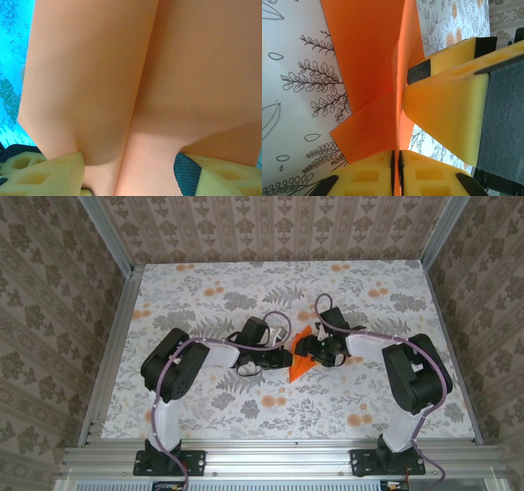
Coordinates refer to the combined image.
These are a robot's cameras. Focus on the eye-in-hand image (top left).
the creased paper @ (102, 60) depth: 0.07 metres.
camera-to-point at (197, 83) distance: 0.07 metres.
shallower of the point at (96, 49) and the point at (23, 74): The point at (96, 49).
